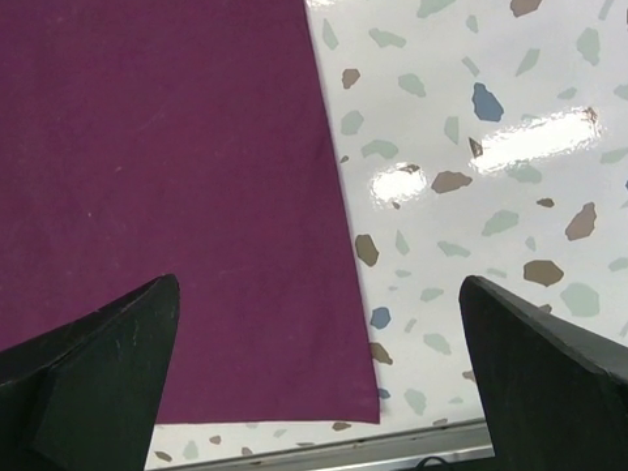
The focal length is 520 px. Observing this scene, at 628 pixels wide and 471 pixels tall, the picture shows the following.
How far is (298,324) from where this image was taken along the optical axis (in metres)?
0.327

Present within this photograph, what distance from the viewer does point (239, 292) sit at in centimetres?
32.7

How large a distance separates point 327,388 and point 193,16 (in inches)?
9.41

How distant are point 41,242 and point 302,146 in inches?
7.59

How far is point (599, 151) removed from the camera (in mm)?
253

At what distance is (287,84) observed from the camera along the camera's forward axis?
271 millimetres

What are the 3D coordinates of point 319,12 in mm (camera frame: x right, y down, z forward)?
(3, -112, 254)

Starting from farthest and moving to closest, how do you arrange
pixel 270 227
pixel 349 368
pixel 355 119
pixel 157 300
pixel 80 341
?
1. pixel 349 368
2. pixel 270 227
3. pixel 355 119
4. pixel 157 300
5. pixel 80 341

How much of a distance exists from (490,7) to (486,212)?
0.103 metres

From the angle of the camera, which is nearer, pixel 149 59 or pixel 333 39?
pixel 333 39

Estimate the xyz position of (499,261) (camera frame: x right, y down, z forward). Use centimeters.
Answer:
(10.4, 1.5, 28.6)

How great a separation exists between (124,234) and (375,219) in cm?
15.9

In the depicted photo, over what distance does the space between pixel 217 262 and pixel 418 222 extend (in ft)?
0.413

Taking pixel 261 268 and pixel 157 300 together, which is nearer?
pixel 157 300

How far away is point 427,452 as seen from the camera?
13.58 inches

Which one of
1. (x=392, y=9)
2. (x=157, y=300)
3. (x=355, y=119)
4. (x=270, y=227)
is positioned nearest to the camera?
(x=157, y=300)

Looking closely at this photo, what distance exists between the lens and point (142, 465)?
121mm

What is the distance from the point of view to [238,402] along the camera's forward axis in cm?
36.2

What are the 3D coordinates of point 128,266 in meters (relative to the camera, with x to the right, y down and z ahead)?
(-0.121, 0.020, 0.337)

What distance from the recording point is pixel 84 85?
0.293 m

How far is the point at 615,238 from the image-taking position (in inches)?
10.52

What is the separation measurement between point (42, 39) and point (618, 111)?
30.8 cm
